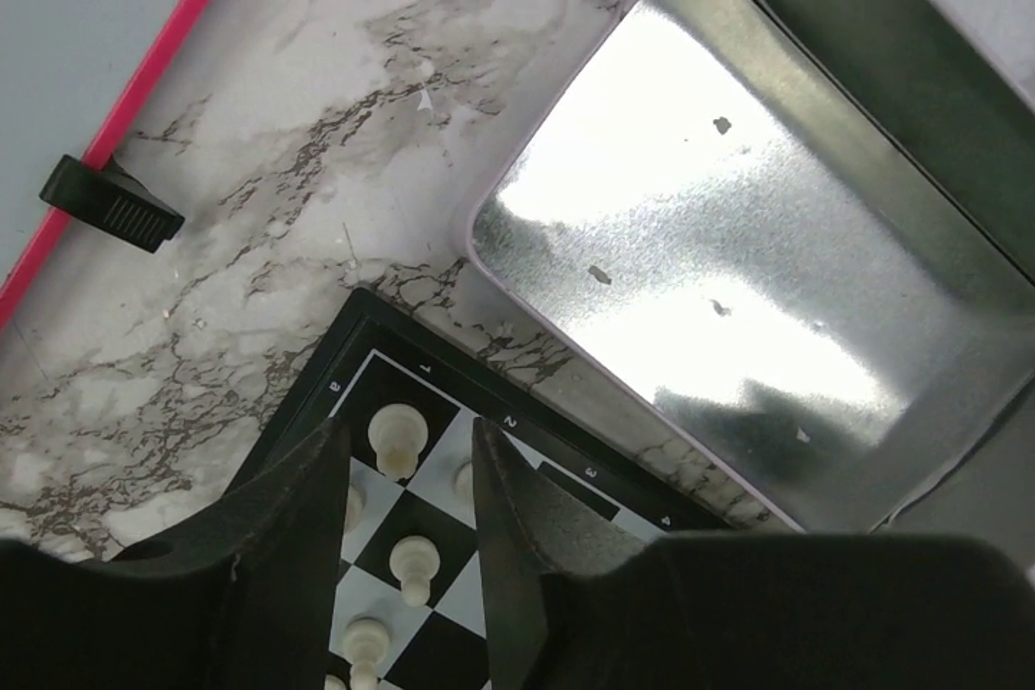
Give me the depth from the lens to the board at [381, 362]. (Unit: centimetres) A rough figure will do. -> 19 cm
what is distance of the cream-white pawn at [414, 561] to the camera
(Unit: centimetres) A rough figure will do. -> 20 cm
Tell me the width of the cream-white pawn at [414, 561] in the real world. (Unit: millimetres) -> 15 mm
